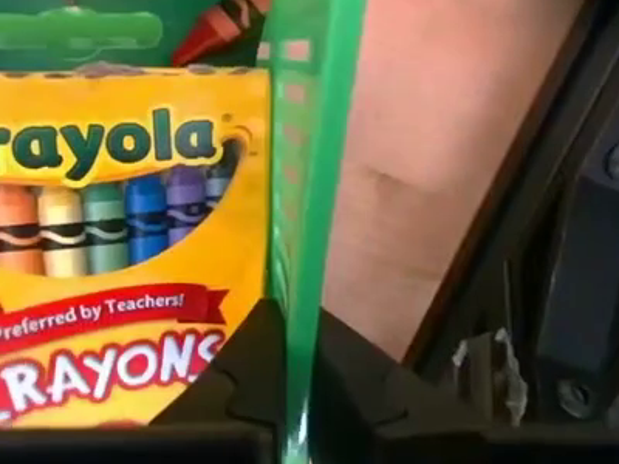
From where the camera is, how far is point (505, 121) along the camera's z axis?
0.486 ft

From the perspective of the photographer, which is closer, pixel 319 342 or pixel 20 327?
pixel 319 342

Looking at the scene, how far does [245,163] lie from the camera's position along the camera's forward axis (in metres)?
0.12

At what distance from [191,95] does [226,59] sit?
0.050ft

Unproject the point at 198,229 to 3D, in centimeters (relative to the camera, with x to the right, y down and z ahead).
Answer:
(-2.8, -0.1, 12.5)

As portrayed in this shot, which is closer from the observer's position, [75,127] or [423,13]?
[75,127]

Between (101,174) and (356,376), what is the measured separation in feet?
0.26

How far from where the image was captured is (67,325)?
0.12 metres

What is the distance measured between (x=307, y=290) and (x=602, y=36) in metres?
0.10

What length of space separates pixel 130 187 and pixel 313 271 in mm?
62

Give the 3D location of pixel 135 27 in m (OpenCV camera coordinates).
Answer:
(-0.042, -0.050, 0.118)

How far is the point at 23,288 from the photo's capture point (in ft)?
0.39

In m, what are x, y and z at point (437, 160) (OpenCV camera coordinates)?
(0.036, -0.020, 0.148)

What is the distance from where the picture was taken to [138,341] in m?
0.13

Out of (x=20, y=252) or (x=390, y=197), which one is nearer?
(x=20, y=252)

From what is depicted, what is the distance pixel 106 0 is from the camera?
0.11 meters

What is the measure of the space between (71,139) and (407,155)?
0.293ft

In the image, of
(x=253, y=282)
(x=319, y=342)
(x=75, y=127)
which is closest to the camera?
(x=319, y=342)

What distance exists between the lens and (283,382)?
0.07 m

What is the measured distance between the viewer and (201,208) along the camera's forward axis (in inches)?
4.89

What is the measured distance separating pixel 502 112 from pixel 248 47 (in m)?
0.07

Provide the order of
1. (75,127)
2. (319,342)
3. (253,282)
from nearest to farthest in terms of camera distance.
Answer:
(319,342) → (75,127) → (253,282)

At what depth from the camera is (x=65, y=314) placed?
123 millimetres
